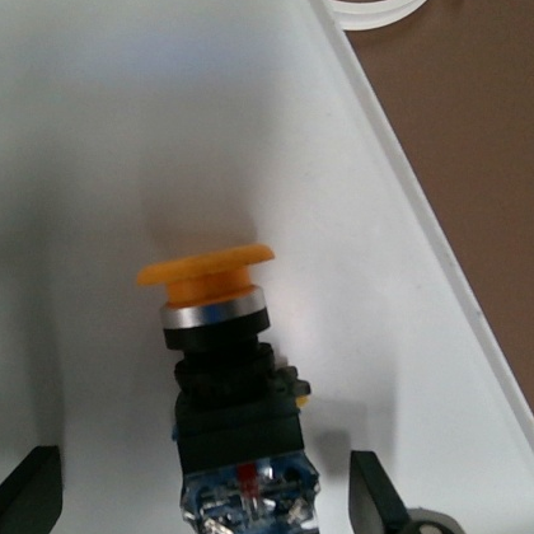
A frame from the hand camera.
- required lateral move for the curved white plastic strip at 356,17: right
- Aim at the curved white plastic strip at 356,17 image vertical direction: up
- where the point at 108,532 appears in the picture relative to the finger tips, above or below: below
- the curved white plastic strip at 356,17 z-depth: 13.6 in
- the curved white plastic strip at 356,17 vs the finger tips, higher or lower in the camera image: higher
